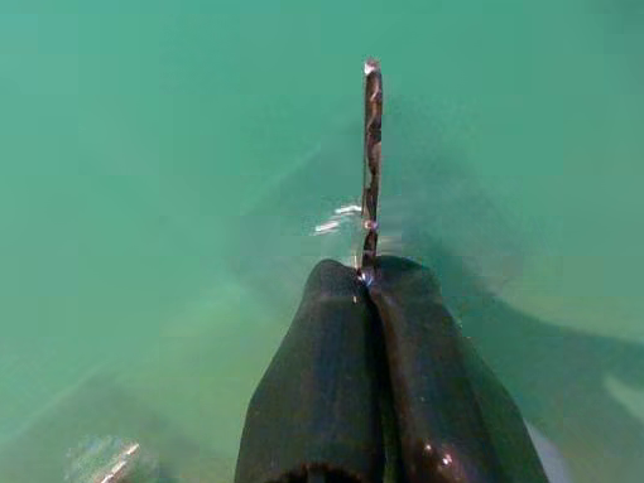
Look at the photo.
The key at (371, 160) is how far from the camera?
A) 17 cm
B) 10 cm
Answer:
B
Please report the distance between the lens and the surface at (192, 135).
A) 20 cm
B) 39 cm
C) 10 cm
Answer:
C
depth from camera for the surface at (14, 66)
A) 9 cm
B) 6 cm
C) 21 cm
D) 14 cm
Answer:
A
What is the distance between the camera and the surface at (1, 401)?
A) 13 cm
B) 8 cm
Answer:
A
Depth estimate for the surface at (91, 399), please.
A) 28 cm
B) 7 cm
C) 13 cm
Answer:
C
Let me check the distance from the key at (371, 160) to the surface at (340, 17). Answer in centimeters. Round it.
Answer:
3 cm.
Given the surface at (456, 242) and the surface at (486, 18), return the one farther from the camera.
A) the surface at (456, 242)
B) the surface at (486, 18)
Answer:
A
